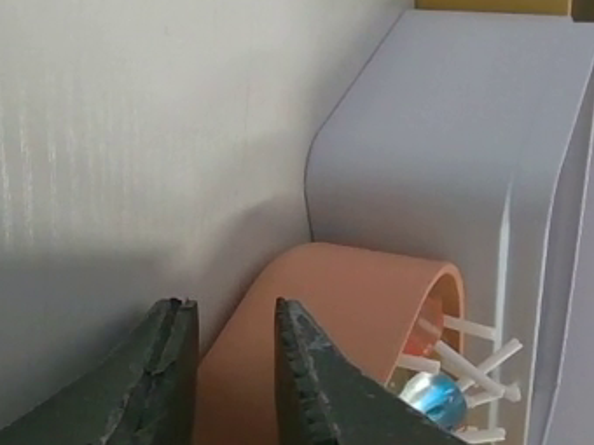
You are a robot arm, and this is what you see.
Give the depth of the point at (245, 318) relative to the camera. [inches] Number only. 6.9
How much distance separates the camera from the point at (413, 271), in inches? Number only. 7.2
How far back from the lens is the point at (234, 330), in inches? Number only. 6.8
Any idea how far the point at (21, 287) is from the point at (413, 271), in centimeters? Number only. 9.7
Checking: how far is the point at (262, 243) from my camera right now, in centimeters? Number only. 19.4
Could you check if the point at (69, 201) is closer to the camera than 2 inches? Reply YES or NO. NO.
